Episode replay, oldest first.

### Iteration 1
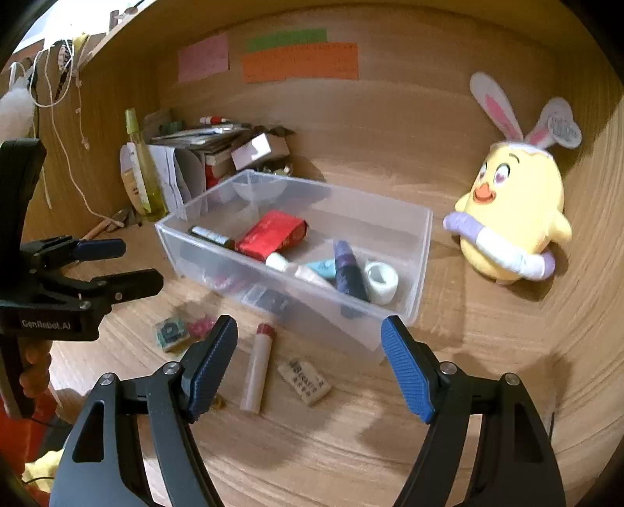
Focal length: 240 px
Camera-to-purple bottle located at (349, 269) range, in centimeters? The camera is separated from the purple bottle located at (349, 269) by 22.1 centimeters.
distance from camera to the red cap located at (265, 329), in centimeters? The red cap located at (265, 329) lies at roughly 20.3 centimeters from the camera.

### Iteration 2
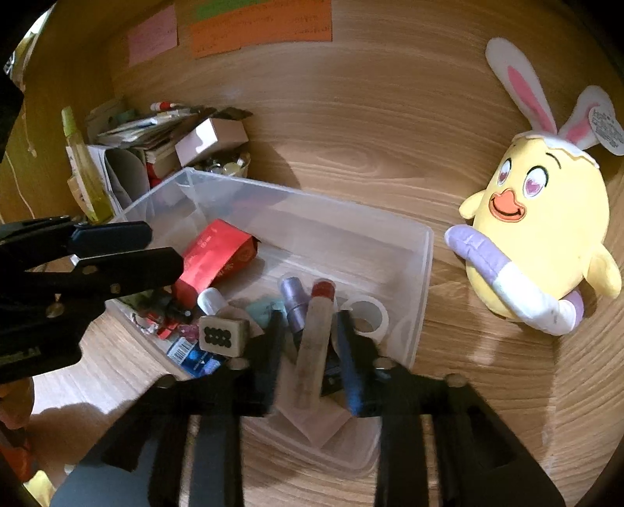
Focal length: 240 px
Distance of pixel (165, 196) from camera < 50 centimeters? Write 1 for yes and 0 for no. 1
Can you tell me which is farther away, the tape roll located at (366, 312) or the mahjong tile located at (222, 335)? For the tape roll located at (366, 312) versus the mahjong tile located at (222, 335), the deeper object is the tape roll.
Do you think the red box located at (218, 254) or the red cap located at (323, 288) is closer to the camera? Depth-wise, of the red box located at (218, 254) and the red cap located at (323, 288), the nearer is the red cap.
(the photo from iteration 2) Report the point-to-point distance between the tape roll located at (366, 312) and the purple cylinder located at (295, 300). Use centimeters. The segment joining the tape roll located at (366, 312) and the purple cylinder located at (295, 300) has a length of 5.4 centimeters.

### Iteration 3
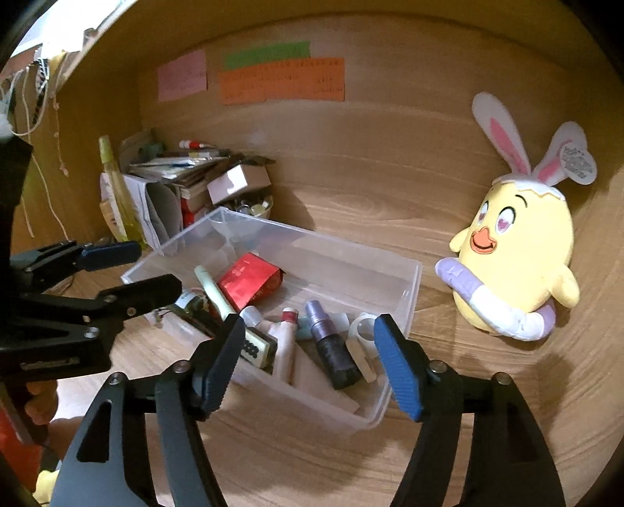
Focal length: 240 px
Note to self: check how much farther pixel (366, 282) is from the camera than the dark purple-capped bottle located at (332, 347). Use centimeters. Depth-wise, pixel (366, 282) exceeds the dark purple-capped bottle located at (332, 347) by 7.0 centimeters.
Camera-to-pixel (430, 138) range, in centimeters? In this image, the depth of pixel (430, 138) is roughly 25.2 centimeters.
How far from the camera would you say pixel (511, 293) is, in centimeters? Measured from the camera, pixel (511, 293) is 15.9 centimeters away.
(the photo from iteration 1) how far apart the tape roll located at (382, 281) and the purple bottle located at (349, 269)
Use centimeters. The 3D distance between the tape roll located at (382, 281) and the purple bottle located at (349, 269) comes to 4.2 centimeters.
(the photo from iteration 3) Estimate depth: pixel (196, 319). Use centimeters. The camera is separated from pixel (196, 319) by 21.6 centimeters.
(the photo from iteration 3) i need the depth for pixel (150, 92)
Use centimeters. Pixel (150, 92) has a depth from the camera of 34.4 centimeters.
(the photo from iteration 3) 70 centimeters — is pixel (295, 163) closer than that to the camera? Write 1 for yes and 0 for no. 1
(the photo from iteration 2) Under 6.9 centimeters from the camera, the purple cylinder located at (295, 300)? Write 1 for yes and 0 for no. 0
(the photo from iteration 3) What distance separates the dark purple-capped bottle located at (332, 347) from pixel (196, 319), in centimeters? A straight line from the dark purple-capped bottle located at (332, 347) to pixel (196, 319) would be 13.4 centimeters long.
